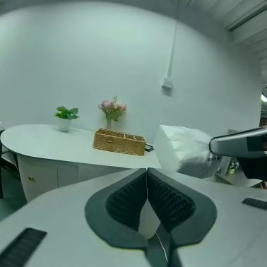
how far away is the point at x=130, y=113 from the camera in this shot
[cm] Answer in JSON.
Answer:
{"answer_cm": 97.7}
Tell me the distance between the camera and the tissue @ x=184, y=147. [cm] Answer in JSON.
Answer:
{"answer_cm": 14.6}
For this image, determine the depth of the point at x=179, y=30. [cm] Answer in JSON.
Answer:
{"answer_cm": 82.5}
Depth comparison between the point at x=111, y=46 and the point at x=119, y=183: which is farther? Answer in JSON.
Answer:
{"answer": "point at x=111, y=46"}
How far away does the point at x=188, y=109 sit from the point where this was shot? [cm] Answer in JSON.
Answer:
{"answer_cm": 102.4}
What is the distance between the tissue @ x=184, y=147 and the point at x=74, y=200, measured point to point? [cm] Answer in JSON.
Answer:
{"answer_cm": 14.1}
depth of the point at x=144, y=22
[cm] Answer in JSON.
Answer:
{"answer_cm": 78.0}
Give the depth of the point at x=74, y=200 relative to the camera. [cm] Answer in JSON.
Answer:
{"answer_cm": 5.2}
